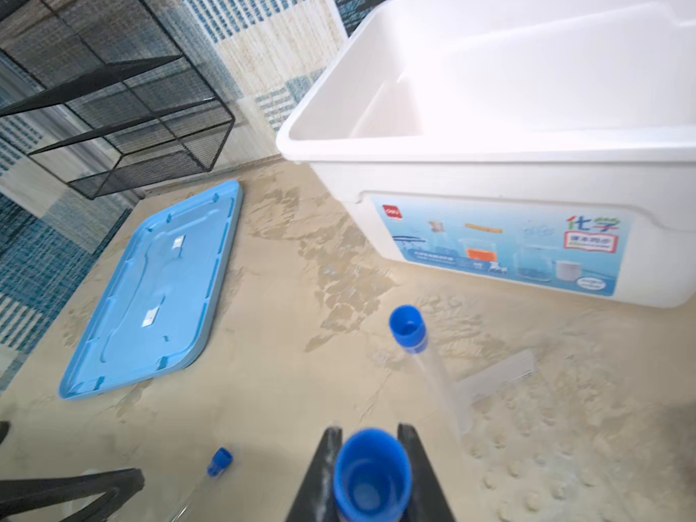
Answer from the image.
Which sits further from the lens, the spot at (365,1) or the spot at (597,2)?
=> the spot at (365,1)
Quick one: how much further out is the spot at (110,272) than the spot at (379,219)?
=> approximately 36.2 centimeters
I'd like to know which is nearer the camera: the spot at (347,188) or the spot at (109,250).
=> the spot at (347,188)
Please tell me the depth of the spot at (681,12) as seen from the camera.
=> approximately 25.4 centimeters
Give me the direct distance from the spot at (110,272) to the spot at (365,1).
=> approximately 61.9 centimeters
